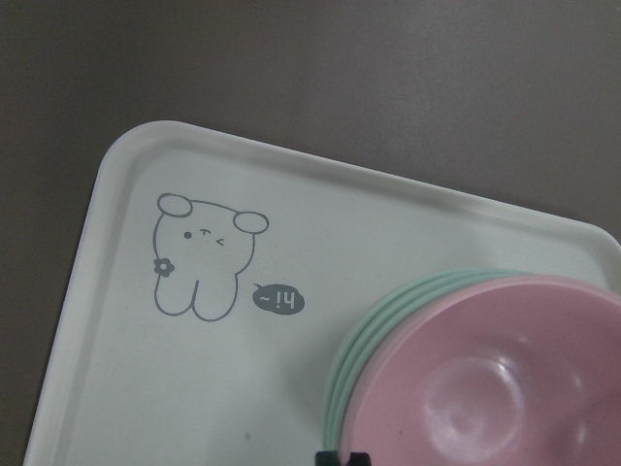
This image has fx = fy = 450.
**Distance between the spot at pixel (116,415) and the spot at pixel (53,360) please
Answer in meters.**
0.041 m

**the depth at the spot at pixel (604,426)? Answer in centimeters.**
19.3 cm

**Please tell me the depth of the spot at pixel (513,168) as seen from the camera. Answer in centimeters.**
27.3 cm

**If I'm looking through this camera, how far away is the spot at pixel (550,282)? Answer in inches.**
6.8 in

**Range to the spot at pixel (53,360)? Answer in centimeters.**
22.1 cm

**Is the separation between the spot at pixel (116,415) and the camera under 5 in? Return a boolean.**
false

